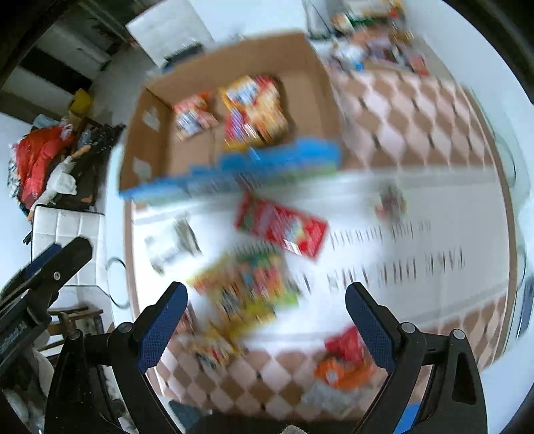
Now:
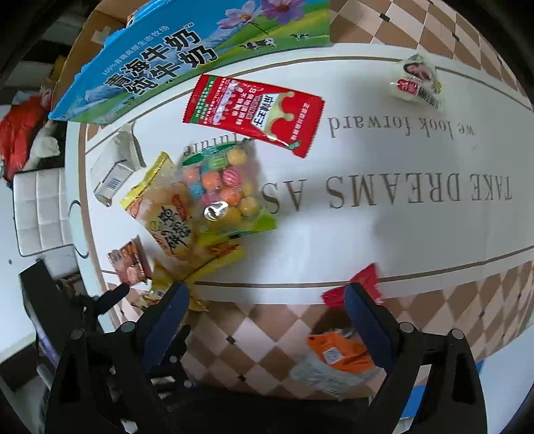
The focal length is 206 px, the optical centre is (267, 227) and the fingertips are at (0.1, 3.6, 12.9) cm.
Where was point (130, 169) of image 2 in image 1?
[189, 253]
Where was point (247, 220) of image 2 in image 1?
[279, 297]
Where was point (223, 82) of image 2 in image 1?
[264, 204]
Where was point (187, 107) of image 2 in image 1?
[236, 216]
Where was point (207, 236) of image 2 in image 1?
[253, 307]
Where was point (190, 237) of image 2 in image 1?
[241, 307]
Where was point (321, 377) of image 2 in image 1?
[324, 397]
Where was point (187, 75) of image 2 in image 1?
[235, 189]
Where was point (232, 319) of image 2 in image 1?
[261, 360]
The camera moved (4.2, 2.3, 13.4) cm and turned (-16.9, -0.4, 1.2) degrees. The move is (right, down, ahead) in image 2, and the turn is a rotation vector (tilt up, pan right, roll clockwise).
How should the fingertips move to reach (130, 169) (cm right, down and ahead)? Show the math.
Match in image 1: (189, 253)
Lens distortion: too large to triangulate
Depth by eye ≈ 23.1 cm
Right of the camera ≈ -19.0 cm
Down from the camera ≈ -8.1 cm
From the fingertips = (right, down, depth) - fingertips = (-19.0, -8.1, 23.1) - (0.1, 3.6, 12.9) = (-19.1, -11.7, 10.2) cm
Is that point where the fingertips would close? no
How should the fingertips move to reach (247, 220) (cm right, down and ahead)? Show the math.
Match in image 1: (279, 297)
Lens distortion: small
With the camera's turn undone = (279, 297) rotated by (16.9, 0.4, -1.2) degrees = (281, 233)
Disparity in x = 281 - 247 = 34 px
Pixels from centre = 281 - 267 = 14 px
Depth = (focal length × move right - pixels from centre × move ahead) / disparity = (206 × 4.2 - 14 × 13.4) / 34 = (865.2 - 187.6) / 34 = 677.6 / 34 = 19.9 cm
Right of the camera = (x - centre x) × depth / focal length = (247 - 267) × 19.9 / 206 = -1.9 cm
Down from the camera = (y - centre y) × depth / focal length = (220 - 227) × 19.9 / 206 = -0.7 cm
From the fingertips = (right, down, depth) - fingertips = (-1.9, -0.7, 19.9) - (0.1, 3.6, 12.9) = (-2.0, -4.3, 7.0) cm
Is that point where the fingertips would close? no
